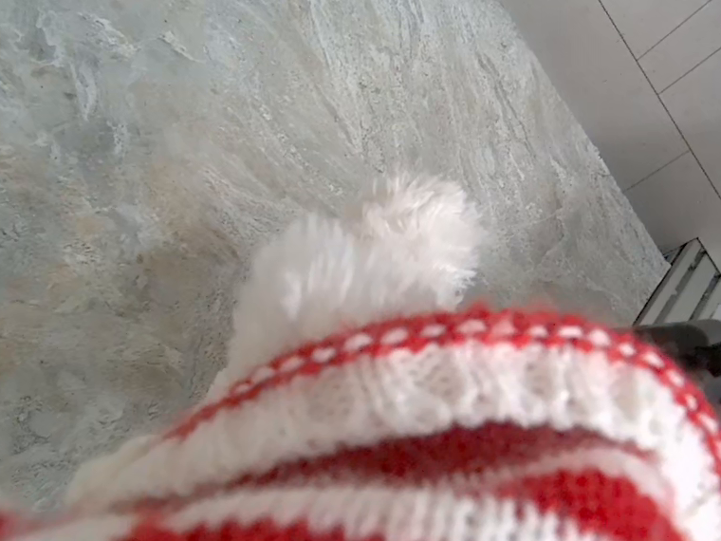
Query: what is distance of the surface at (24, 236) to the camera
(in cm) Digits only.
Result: 33.7
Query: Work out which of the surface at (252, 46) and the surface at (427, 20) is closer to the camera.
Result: surface at (252, 46)
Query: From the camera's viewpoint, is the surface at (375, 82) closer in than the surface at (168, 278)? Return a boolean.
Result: False
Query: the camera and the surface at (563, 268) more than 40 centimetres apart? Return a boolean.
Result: True
